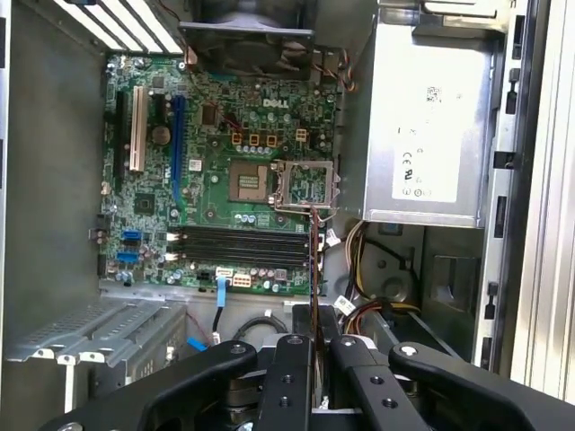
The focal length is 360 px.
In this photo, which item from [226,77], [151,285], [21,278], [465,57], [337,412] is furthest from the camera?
[151,285]

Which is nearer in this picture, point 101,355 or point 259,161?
point 101,355

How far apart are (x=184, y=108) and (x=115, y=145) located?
8.4 cm

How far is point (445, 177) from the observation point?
9.19 inches

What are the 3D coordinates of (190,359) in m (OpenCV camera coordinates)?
(-0.028, 0.041, 0.103)

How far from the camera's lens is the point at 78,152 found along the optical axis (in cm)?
34.3

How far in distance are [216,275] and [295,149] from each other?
0.513ft

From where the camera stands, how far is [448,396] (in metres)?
0.094

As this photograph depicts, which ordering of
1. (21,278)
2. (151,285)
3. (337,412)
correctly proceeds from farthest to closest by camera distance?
(151,285), (21,278), (337,412)

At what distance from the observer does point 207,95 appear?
373 millimetres

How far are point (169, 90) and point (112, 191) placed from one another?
12.4 centimetres

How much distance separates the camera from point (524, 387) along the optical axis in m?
0.086

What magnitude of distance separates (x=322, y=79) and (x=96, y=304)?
32.7cm

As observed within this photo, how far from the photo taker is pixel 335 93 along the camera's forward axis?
370 millimetres

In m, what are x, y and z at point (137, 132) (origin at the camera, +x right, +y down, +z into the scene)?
(-0.154, -0.090, 0.362)

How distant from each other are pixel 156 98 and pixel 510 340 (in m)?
0.374

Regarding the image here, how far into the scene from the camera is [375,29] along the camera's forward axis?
230 mm

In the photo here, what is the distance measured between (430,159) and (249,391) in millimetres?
189

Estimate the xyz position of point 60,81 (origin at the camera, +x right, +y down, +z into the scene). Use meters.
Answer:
(-0.202, -0.123, 0.312)

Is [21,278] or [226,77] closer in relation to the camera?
[21,278]

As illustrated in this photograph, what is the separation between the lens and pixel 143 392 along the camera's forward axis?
0.086 meters

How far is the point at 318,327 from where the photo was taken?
148 mm

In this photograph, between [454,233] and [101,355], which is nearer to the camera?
[101,355]
